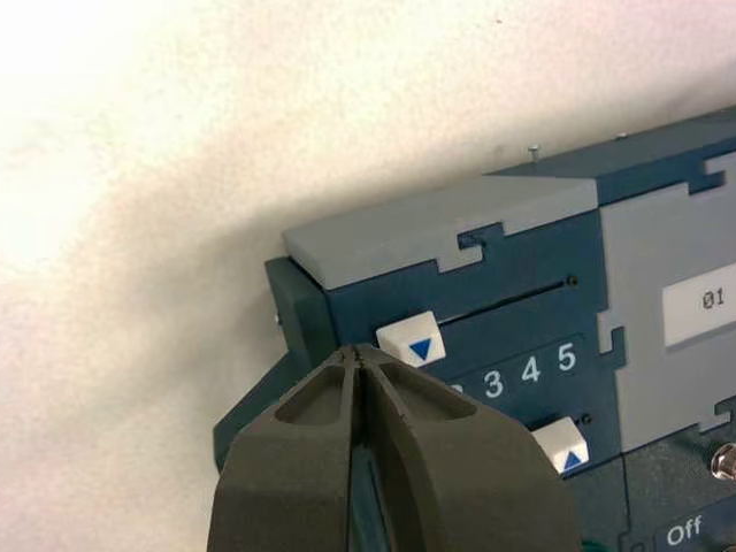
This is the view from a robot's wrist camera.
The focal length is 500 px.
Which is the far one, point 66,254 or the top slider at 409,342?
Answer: Point 66,254.
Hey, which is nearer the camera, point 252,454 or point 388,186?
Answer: Point 252,454.
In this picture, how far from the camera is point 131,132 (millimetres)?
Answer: Roughly 202 mm.
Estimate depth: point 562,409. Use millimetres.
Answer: Roughly 190 mm.
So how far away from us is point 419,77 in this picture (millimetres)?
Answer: Roughly 237 mm.
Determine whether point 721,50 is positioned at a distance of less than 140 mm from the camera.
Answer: No.
